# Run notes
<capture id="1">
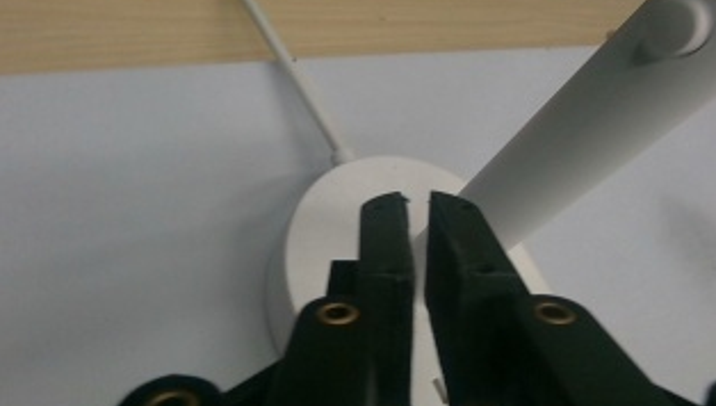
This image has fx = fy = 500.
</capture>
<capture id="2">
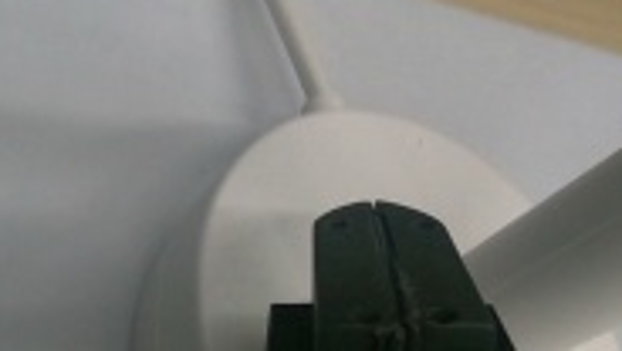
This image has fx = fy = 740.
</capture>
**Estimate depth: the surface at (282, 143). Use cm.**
13.5

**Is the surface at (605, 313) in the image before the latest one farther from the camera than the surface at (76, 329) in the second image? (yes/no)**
Yes

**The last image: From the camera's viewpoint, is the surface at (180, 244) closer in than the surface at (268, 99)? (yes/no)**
Yes

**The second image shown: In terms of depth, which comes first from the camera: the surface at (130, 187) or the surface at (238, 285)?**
surface at (238, 285)

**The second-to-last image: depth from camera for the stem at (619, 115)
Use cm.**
9.5

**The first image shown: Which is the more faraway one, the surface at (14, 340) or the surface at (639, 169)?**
surface at (639, 169)

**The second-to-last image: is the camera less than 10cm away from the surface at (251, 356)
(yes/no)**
No

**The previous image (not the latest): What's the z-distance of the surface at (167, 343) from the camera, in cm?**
16.0

